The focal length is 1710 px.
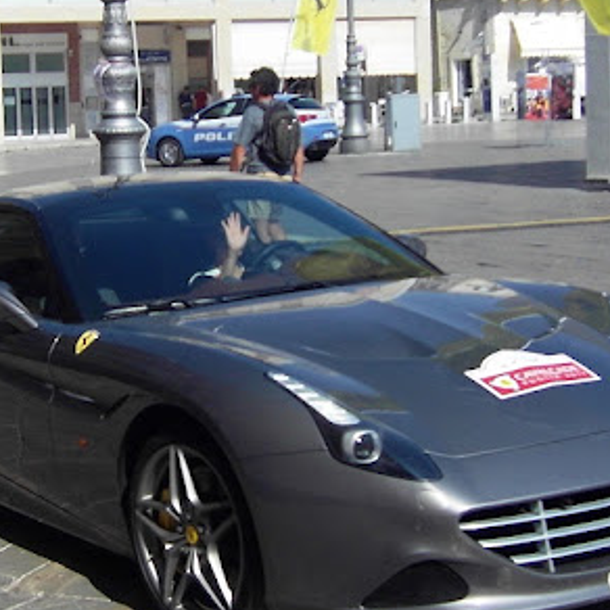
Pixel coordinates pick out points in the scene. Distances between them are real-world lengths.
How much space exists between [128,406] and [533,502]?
49.7 inches

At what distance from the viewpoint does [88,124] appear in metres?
56.9

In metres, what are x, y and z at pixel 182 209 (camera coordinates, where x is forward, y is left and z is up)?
(5.88, 0.42, 0.33)

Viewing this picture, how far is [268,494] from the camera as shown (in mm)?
4434

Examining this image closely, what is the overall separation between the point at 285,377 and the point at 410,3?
5722 cm

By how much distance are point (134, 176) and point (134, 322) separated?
1150 millimetres

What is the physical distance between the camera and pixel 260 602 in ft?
15.1

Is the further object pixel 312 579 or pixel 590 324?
pixel 590 324

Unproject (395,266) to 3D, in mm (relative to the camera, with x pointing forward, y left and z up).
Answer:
(5941, -312, 134)

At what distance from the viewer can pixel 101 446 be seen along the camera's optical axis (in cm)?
508

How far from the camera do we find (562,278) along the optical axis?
12.3 metres

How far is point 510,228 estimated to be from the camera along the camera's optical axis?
16.8 meters

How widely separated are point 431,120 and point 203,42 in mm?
9153

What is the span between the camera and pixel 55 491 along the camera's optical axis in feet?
17.6

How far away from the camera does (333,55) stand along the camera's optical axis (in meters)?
59.5

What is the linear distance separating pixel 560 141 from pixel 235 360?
3510 centimetres

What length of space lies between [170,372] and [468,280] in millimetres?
1371

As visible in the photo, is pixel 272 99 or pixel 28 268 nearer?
pixel 28 268

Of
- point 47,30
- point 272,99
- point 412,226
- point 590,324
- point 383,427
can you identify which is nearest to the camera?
point 383,427

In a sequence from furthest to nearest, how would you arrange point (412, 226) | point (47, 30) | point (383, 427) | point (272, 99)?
point (47, 30), point (412, 226), point (272, 99), point (383, 427)

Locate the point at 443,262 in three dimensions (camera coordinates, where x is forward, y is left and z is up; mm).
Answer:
(13657, -1097, 339)

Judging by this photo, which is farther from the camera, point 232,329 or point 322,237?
point 322,237

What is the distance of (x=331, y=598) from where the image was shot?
14.4ft
